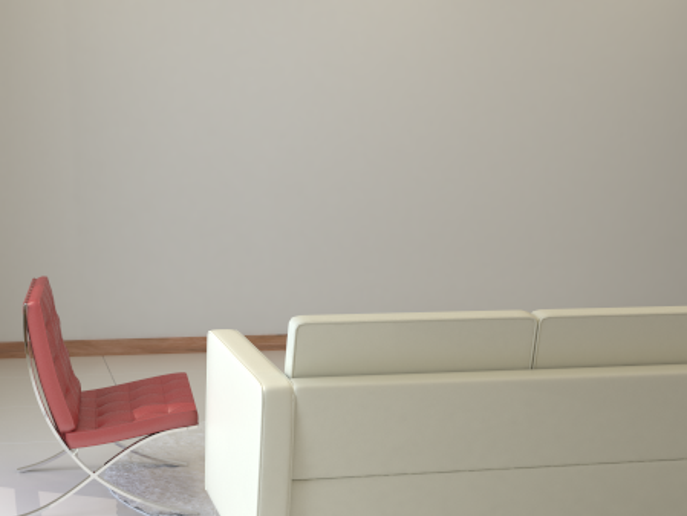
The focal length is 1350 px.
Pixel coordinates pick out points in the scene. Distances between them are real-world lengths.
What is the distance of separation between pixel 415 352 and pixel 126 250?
4.25m

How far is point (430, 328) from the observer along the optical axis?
13.9 ft

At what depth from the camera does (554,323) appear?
4.33 metres

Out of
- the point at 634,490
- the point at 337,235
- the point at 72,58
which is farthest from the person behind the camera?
the point at 337,235

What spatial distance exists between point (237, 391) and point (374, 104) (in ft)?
14.2

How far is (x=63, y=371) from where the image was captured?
523 centimetres

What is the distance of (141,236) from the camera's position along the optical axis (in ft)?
26.9

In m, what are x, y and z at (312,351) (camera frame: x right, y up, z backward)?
(-0.09, -0.28, -4.15)

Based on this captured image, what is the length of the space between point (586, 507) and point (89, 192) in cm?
444

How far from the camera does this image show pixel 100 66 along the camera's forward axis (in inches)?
315

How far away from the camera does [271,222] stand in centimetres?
841

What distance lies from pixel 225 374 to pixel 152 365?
345 cm

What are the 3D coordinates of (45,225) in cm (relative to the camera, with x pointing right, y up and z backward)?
(-177, 19, -805)

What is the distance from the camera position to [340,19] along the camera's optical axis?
8.36 metres

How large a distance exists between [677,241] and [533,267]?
1036 mm

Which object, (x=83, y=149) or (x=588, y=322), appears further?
(x=83, y=149)

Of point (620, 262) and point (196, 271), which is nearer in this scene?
point (196, 271)

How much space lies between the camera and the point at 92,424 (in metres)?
5.27

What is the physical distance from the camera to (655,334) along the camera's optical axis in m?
4.44

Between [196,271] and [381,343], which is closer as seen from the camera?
[381,343]

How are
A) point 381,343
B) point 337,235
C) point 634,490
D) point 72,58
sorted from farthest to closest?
point 337,235 → point 72,58 → point 634,490 → point 381,343

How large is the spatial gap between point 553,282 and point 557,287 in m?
0.05

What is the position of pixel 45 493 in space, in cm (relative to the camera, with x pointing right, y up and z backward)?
(-118, -92, -550)
